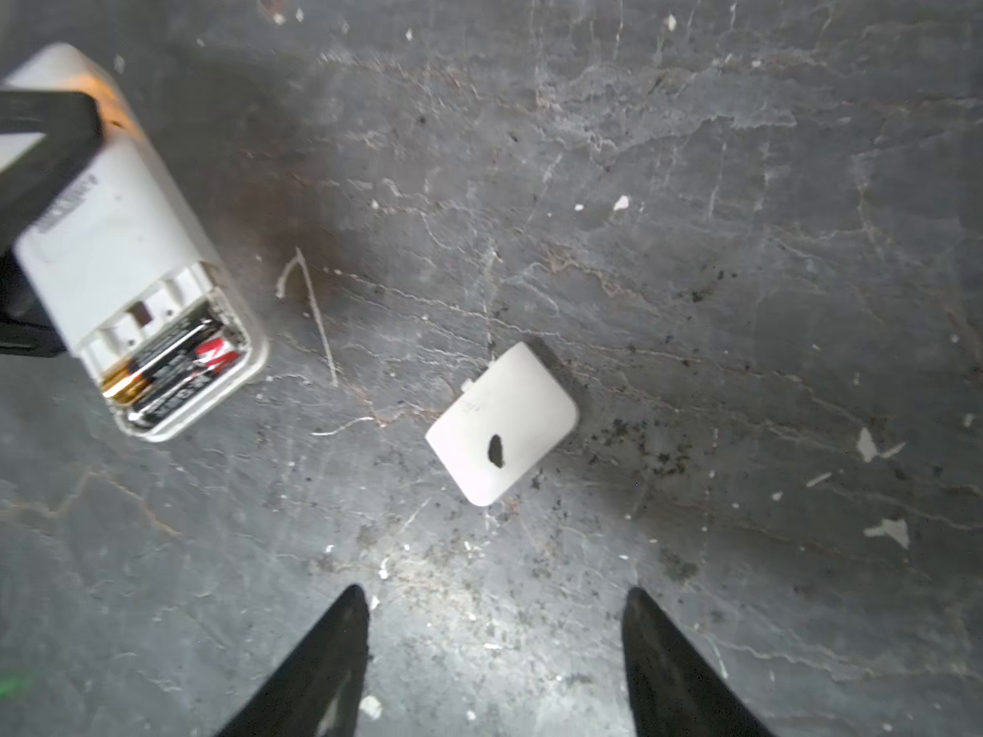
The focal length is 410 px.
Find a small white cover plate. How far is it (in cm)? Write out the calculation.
Location: (515, 405)
Edge pixels: (449, 472), (553, 378)
Span in pixels = sqrt((553 - 449)^2 + (472 - 378)^2) = 140 px
Physical span ≈ 5.2 cm
Depth = focal length * physical span / span in pixels = 410 * 5.2 / 140 = 15.2 cm
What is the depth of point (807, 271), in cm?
14.0
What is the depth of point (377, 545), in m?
0.178
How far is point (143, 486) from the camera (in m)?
0.223
